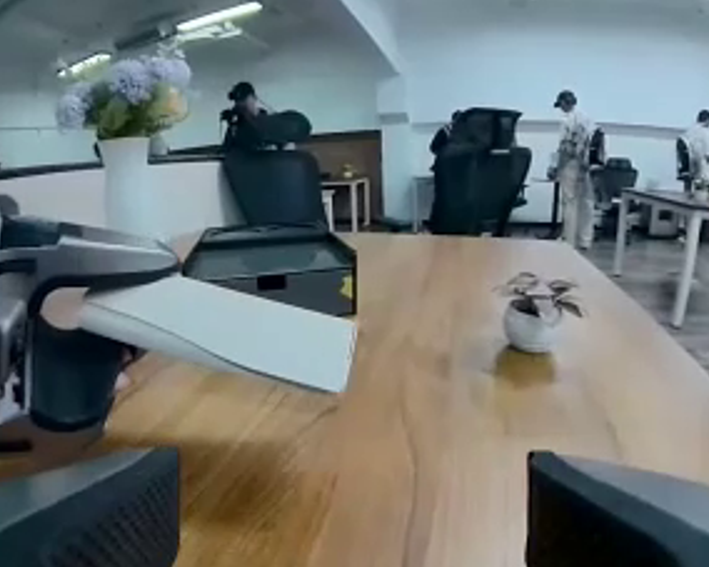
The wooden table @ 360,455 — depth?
24.1 cm.
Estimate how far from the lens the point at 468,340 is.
39.8 cm.
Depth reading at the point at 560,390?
30.0 cm.
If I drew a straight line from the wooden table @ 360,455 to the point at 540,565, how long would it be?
18.1 cm.
